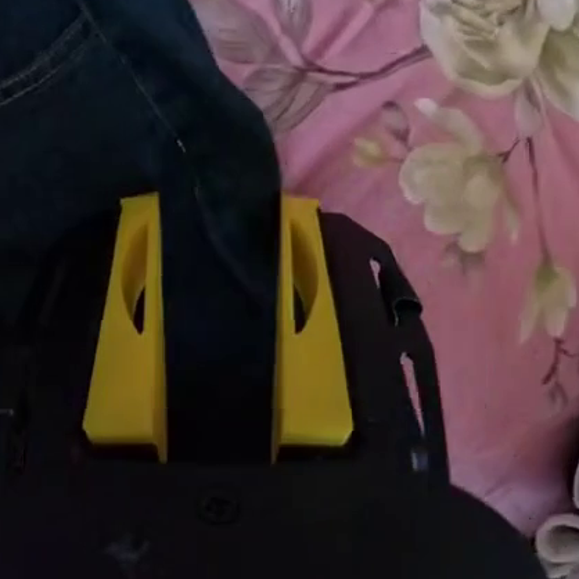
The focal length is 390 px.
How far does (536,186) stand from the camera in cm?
19.7

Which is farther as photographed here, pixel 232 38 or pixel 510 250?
pixel 510 250

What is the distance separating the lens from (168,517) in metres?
0.049

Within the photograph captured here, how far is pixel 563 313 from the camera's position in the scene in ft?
0.751

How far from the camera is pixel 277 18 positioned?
0.491ft

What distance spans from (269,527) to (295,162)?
0.497 feet

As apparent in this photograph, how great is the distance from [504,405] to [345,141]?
203 mm

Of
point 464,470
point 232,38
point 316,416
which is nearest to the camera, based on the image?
point 316,416

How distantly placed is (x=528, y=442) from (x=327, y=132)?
272 mm

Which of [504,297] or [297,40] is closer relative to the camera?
[297,40]

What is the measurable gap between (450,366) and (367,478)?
182 millimetres

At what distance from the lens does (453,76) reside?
173 mm

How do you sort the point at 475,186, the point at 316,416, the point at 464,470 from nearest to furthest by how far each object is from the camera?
1. the point at 316,416
2. the point at 475,186
3. the point at 464,470

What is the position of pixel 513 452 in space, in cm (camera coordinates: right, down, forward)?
(17.0, 12.9, 26.4)

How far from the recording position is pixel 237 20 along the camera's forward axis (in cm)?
14.7

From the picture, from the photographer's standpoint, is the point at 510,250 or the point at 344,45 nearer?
the point at 344,45

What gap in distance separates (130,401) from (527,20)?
26.6 cm

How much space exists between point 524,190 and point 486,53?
78 mm

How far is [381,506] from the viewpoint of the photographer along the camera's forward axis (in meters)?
0.055

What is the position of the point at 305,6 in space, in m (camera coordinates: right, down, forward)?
(0.012, -0.130, 0.150)

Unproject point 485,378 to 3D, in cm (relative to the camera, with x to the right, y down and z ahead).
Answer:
(12.2, 5.9, 22.9)

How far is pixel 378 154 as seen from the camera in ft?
0.577

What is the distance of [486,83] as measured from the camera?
17.8 centimetres
